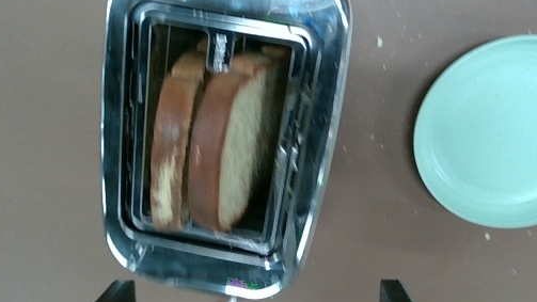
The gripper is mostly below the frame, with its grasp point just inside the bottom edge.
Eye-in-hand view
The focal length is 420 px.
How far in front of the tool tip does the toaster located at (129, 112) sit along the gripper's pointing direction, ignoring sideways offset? About 10.9 cm
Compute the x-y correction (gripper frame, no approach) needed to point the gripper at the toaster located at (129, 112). Left by 9.1 cm / up by 6.6 cm
